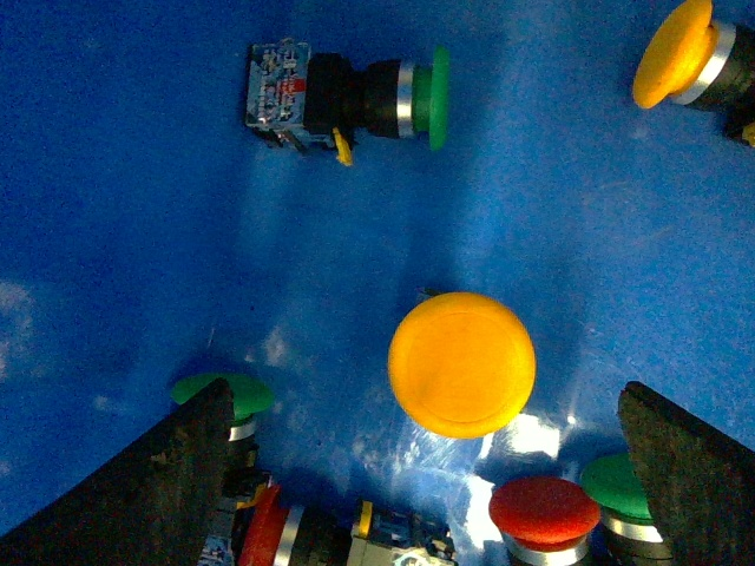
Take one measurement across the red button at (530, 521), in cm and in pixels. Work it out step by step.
Real span ~ 3.4 cm
Edges: (492, 521), (598, 521)
Span in pixels = 598 - 492 = 106 px
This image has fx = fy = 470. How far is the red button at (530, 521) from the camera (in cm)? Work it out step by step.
Depth = focal length * real span / span in pixels = 470 * 3.4 / 106 = 15.1 cm
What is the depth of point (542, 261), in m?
0.186
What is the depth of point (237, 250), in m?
0.193
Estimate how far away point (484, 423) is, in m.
0.115
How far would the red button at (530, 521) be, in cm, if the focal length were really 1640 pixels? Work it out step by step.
Depth = focal length * real span / span in pixels = 1640 * 3.4 / 106 = 52.6 cm
